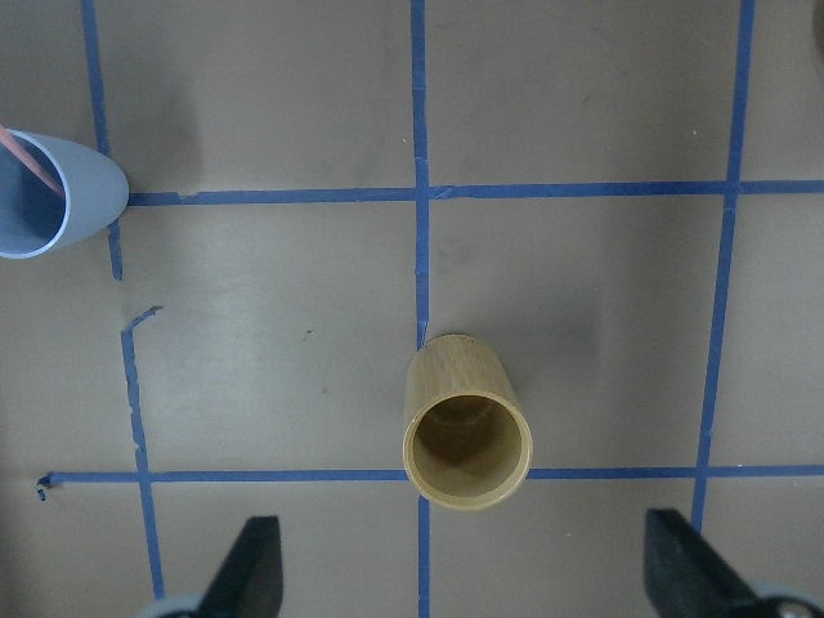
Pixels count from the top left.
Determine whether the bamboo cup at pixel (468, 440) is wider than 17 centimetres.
Nope

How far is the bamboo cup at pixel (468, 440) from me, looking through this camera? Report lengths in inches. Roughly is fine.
The camera is separated from the bamboo cup at pixel (468, 440) by 18 inches.

